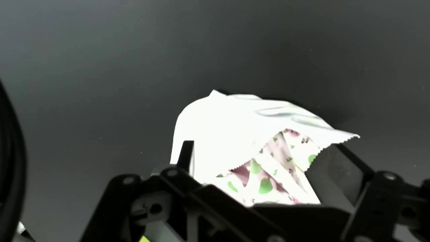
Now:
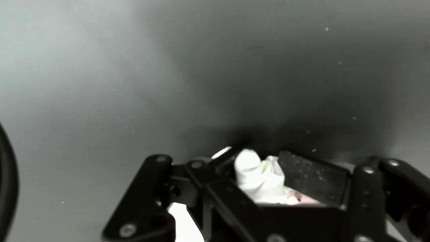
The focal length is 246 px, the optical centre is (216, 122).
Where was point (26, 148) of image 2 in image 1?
[83, 92]
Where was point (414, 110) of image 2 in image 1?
[353, 108]
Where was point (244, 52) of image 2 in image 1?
[260, 54]
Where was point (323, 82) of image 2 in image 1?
[304, 82]
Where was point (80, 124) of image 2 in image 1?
[133, 81]
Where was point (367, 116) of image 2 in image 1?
[326, 107]
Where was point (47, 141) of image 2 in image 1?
[103, 89]
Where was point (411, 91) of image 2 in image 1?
[353, 96]
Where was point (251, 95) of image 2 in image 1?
[259, 82]
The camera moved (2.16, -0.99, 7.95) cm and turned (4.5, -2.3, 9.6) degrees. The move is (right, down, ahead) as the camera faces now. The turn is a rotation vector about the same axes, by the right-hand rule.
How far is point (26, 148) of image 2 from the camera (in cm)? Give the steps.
Match in image 1: (83, 92)
Lens distortion: small
Corrected for the turn = (83, 92) rotated by (-4.5, 2.3, -9.6) degrees = (94, 133)
Shift in x = 94 − 26 = 68 px
Pixels from centre = 94 − 216 = -122 px
Depth = (focal length × move right − pixels from centre × move ahead) / shift = (246 × 2.16 − (-122) × 7.95) / 68 = (531.36 − (-969.9)) / 68 = 1501.26 / 68 = 22.1 cm
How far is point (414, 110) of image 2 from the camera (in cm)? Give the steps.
Match in image 1: (353, 108)
Lens distortion: small
Corrected for the turn = (353, 108) rotated by (-4.5, 2.3, -9.6) degrees = (363, 103)
Shift in x = 363 − 414 = -51 px
Pixels from centre = 363 − 216 = 147 px
Depth = (focal length × move right − pixels from centre × move ahead) / shift = (246 × 2.16 − 147 × 7.95) / (-51) = (531.36 − 1168.65) / (-51) = -637.29 / (-51) = 12.5 cm
